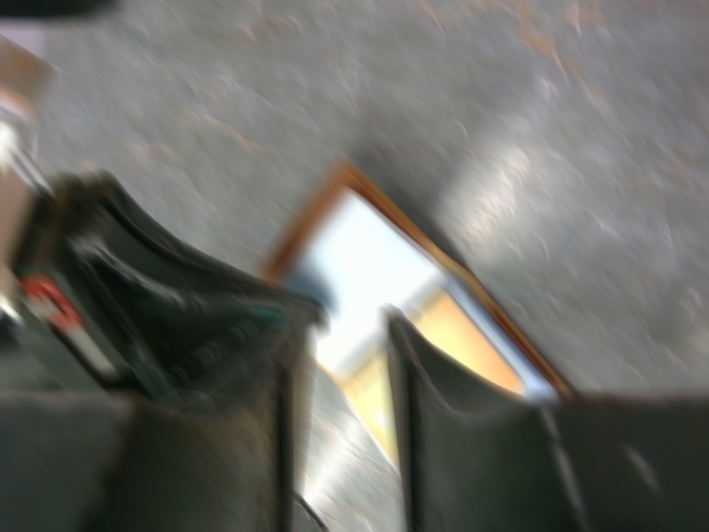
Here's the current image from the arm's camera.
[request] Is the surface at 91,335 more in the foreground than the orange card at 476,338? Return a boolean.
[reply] True
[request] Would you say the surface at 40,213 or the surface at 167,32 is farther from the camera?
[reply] surface at 167,32
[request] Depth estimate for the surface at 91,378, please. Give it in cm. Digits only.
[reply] 15.4
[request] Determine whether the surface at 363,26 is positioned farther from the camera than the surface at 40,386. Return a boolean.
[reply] True
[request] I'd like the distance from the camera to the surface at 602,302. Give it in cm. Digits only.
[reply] 17.6
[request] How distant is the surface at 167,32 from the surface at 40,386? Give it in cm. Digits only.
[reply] 27.7
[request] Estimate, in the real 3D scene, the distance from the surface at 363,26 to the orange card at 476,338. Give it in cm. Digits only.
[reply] 16.9
